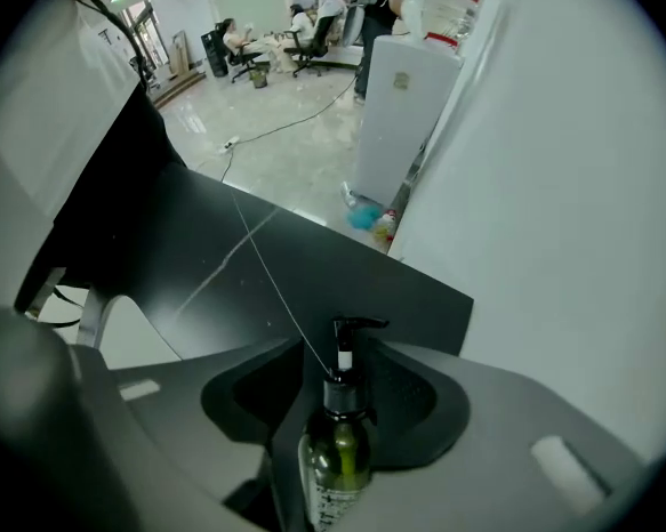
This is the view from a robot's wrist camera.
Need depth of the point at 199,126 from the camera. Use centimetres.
Approximately 146.8 centimetres.

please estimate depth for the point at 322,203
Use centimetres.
120.7 centimetres.

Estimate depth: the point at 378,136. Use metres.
Maybe 0.649 metres.

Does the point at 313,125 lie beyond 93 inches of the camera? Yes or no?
no

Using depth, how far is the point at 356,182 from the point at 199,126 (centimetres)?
Somewhere around 226.1 centimetres.

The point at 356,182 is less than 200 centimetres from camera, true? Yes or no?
yes

